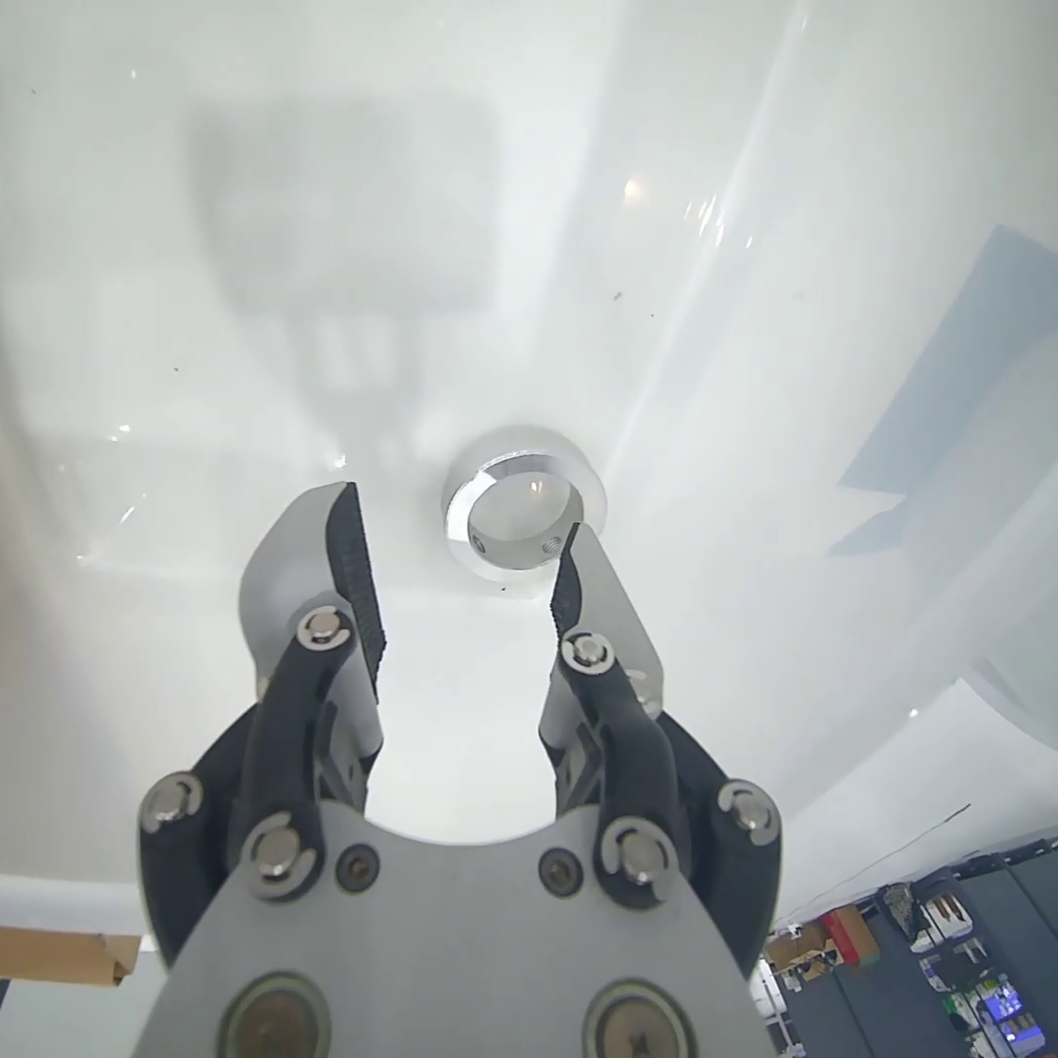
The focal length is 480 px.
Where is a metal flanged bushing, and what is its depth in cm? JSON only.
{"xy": [521, 486], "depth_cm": 14.8}
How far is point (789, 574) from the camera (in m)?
0.198
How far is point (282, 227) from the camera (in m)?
0.108
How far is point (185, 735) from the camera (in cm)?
21.6
